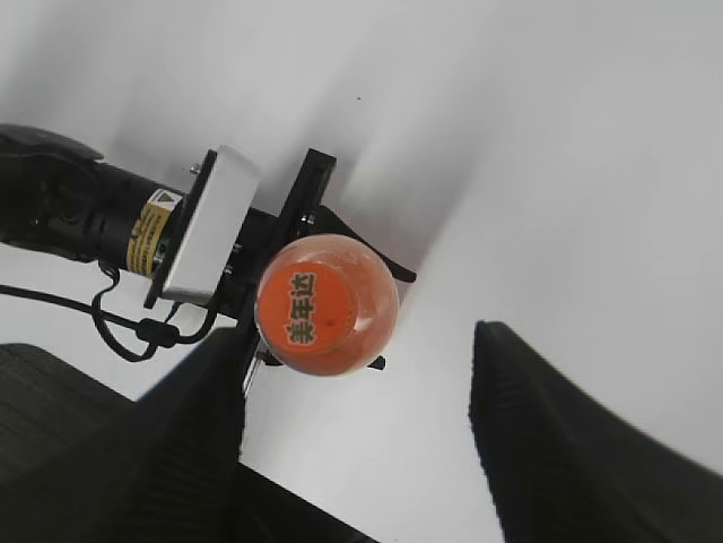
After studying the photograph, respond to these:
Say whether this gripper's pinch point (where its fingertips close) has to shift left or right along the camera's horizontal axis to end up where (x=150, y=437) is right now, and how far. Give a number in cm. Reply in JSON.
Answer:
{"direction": "left", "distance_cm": 2.8}

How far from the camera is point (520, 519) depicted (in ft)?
0.300

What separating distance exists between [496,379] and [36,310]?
16.93 inches

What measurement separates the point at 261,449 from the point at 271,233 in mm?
185

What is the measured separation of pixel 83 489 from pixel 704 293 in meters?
0.424

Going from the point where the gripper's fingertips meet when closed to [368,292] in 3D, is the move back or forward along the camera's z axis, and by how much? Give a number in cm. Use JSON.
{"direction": "forward", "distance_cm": 7.7}

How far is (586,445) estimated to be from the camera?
75mm

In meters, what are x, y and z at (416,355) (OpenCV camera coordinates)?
(0.038, 0.077, 0.407)

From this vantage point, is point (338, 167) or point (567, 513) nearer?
point (567, 513)

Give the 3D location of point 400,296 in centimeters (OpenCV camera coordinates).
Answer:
(2.7, 3.4, 40.9)

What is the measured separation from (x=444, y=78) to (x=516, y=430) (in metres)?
0.363

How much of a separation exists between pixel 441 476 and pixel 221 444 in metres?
0.333

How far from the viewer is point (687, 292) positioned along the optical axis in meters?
0.393

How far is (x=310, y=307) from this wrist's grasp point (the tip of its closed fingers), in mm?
54

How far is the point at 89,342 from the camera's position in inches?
16.68

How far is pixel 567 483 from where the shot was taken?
71mm

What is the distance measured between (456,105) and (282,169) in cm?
13.9

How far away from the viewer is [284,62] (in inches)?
16.87

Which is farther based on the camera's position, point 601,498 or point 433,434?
point 433,434

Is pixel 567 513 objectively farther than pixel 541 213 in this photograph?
No

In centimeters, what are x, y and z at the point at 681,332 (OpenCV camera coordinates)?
(22.2, 5.7, 39.1)

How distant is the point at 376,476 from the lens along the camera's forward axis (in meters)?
0.404

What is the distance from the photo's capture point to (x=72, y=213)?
0.309 metres

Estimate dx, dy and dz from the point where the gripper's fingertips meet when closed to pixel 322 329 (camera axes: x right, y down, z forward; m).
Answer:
(-0.012, -0.001, 0.050)

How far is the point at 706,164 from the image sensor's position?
1.301ft
